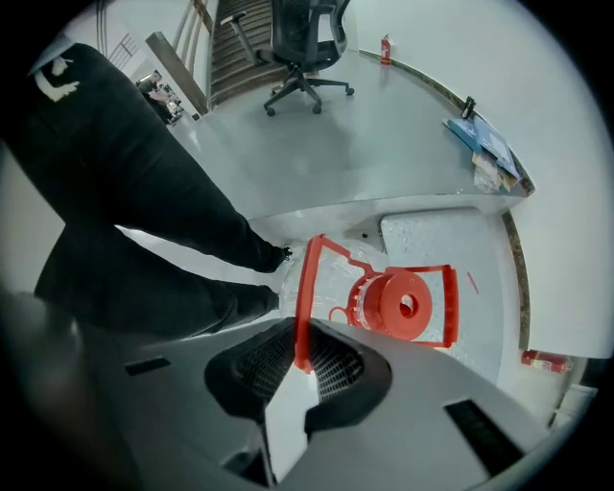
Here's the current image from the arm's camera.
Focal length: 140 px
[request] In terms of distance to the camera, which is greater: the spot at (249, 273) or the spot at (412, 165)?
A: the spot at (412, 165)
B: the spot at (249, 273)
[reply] B
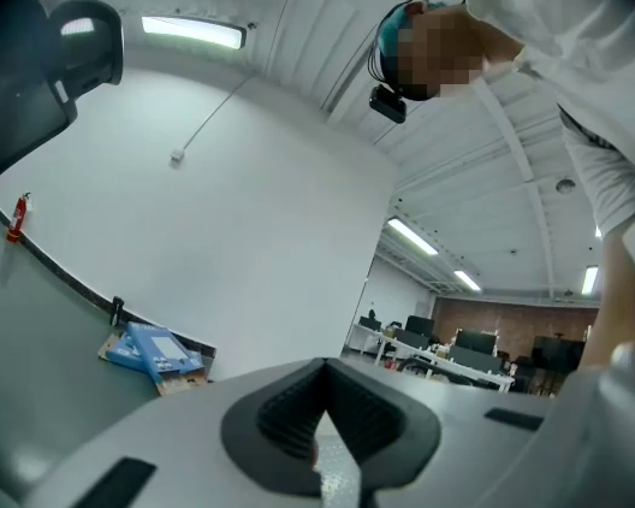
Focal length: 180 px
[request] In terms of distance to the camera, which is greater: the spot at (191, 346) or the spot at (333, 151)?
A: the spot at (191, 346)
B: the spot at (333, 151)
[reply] B
